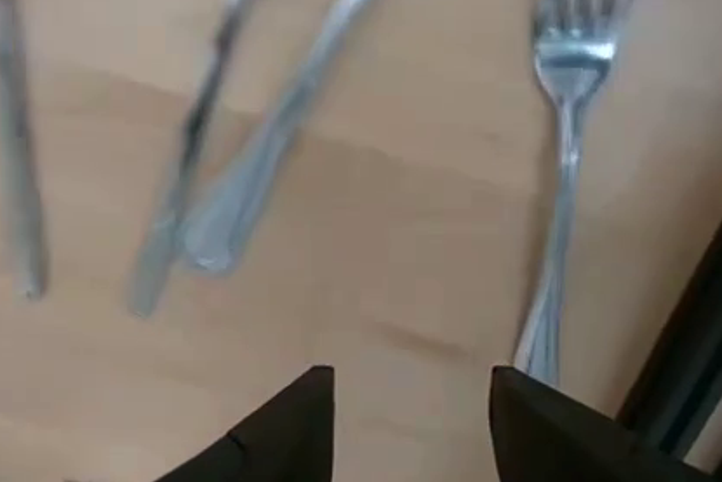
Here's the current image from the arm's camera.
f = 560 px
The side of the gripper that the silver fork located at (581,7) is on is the right.
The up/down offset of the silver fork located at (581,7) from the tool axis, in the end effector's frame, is 3 inches up.
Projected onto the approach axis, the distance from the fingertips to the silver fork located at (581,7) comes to 4 inches.
